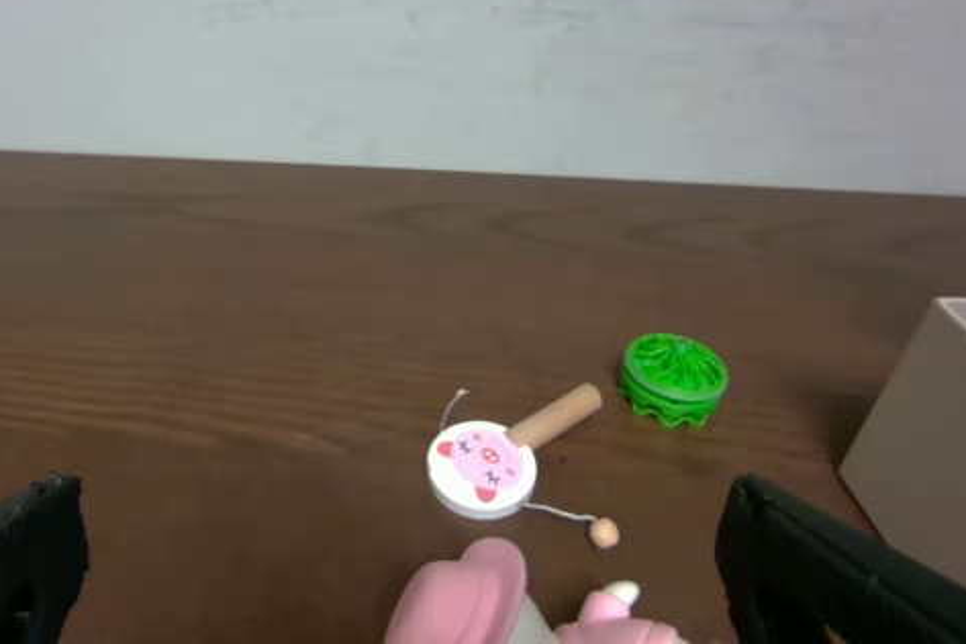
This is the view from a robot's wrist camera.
Forward gap along the gripper's pointing direction between gripper tips and the green disc, in millimetres? Return JSON.
Answer:
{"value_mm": 213}
How big is the sideways gap from the hand to the pink toy seen at (462, 606), and which way, in millimetres? Return JSON. Count left as positive.
Answer:
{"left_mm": -21}
would 40 mm of forward travel leave the gripper short of the pink toy seen at (462, 606)
Return JSON.
Answer:
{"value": true}
What is the lateral distance, with direction, from the gripper tips to the green disc, in millimetres? Return JSON. Positive means left.
Answer:
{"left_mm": -145}
